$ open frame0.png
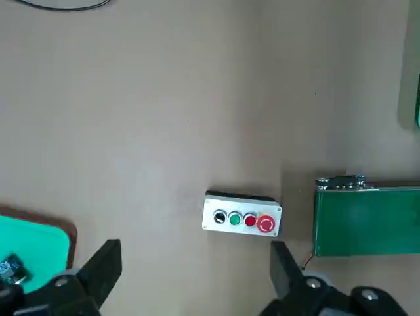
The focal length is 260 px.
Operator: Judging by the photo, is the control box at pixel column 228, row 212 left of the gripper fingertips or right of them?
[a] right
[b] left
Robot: a
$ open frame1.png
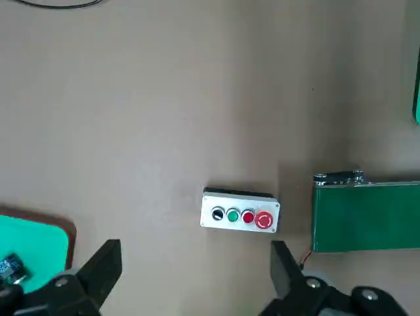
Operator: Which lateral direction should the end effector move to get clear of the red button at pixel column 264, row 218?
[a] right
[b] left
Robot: b
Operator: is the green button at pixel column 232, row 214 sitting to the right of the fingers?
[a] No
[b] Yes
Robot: b
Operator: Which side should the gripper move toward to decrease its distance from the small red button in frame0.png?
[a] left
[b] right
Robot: b
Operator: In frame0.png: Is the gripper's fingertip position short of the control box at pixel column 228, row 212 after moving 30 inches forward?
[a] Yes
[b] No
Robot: b
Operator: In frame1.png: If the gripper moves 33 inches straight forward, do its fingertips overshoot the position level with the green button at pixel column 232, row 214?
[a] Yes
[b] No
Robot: a
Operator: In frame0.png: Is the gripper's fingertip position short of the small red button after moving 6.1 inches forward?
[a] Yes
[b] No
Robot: a
